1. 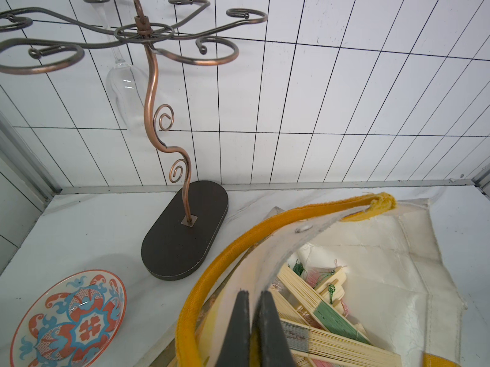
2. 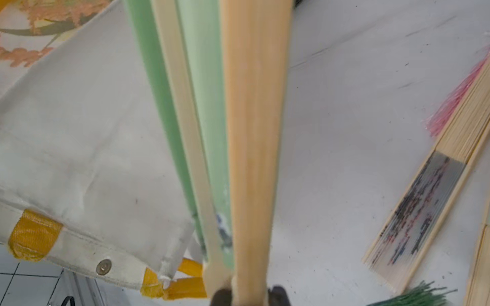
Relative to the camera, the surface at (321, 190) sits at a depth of 353 millimeters.
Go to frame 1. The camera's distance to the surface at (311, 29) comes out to 319 millimeters.
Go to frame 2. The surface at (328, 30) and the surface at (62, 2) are 296 millimeters apart.
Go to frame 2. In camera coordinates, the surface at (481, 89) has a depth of 261 millimeters.
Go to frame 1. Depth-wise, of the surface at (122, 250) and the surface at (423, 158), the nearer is the surface at (122, 250).
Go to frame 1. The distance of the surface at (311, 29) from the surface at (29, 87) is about 457 millimeters.
